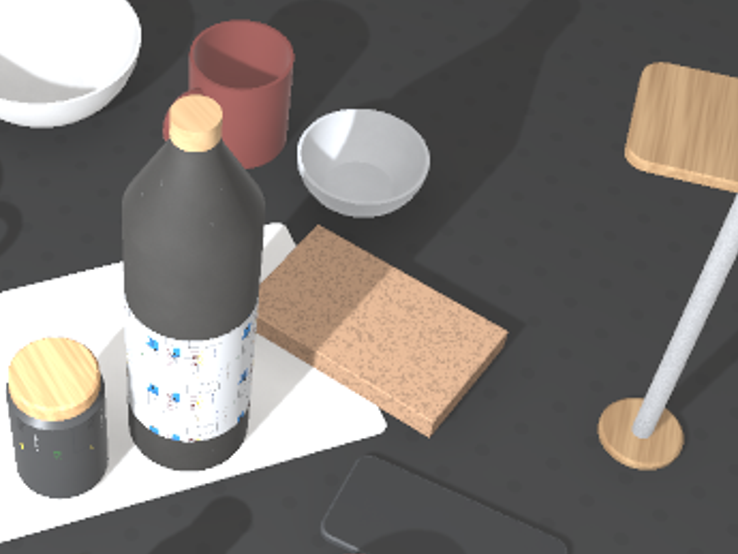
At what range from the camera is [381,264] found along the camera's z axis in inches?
46.37

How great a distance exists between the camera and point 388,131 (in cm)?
126.3

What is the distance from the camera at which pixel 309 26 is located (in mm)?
1379

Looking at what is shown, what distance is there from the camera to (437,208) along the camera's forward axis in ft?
4.11

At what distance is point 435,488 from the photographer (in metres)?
1.07

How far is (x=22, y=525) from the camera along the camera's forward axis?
1018 millimetres

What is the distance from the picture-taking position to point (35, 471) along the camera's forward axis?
1.01 metres
